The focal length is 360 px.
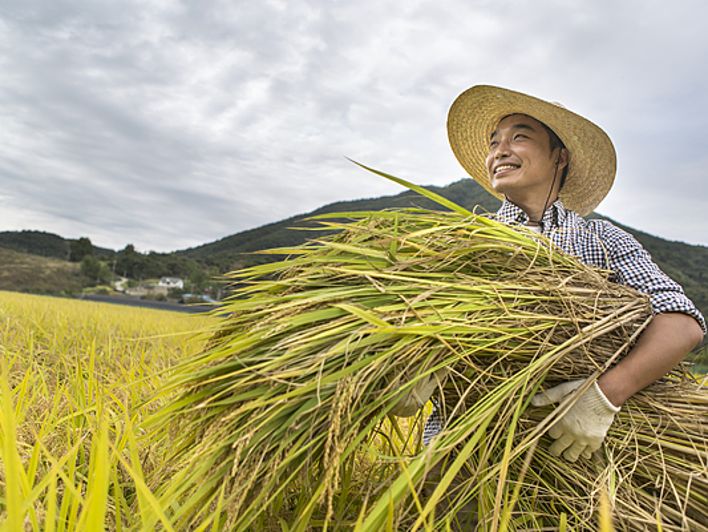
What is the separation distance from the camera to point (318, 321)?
91 centimetres

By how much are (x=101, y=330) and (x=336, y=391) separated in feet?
13.3

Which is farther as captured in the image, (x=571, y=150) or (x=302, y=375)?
(x=571, y=150)

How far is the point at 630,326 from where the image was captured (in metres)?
1.18

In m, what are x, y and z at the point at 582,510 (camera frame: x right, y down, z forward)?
(0.65, 0.69, 1.03)

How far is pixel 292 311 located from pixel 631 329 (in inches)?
43.0

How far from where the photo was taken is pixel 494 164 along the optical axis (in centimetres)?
198

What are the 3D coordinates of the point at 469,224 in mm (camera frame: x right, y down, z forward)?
(334, -120, 1050)

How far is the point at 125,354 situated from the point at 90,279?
2707 inches

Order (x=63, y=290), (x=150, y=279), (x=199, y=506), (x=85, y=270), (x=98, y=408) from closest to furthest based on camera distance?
(x=199, y=506)
(x=98, y=408)
(x=63, y=290)
(x=85, y=270)
(x=150, y=279)

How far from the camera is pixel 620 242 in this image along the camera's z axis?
1.50 meters

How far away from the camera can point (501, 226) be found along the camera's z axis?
3.59ft

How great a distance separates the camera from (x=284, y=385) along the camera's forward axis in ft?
2.69

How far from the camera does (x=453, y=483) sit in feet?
4.05

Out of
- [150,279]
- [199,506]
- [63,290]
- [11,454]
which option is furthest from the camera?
[150,279]

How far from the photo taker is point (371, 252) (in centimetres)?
99

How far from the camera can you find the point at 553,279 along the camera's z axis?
1.08 metres

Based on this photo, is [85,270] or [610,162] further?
[85,270]

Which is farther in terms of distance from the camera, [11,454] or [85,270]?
[85,270]

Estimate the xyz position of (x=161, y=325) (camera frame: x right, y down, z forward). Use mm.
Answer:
(-2951, 909, 5565)

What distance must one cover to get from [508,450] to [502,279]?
1.52ft

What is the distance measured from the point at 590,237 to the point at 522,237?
80 cm

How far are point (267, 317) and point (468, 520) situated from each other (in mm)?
880
